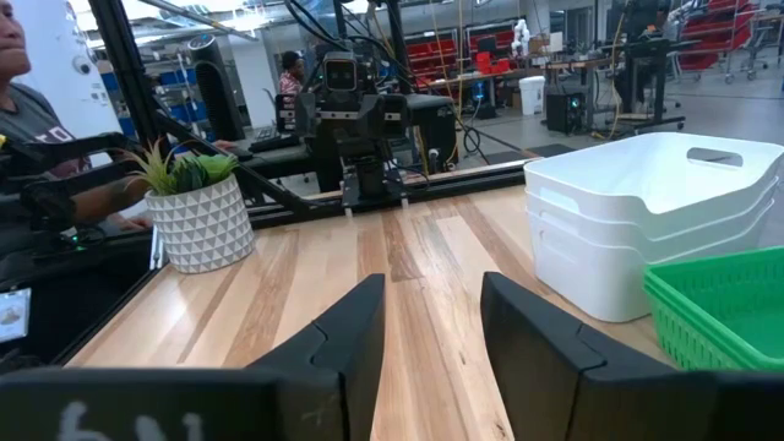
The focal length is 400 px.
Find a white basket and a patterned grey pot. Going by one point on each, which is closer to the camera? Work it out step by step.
White basket: at (641, 179), depth ≈ 48.8 cm
Patterned grey pot: at (200, 218), depth ≈ 60.0 cm
Comparison: 48.8 < 60.0
Answer: white basket
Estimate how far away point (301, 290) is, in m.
0.51
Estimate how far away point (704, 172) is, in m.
0.43
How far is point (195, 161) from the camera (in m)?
0.62
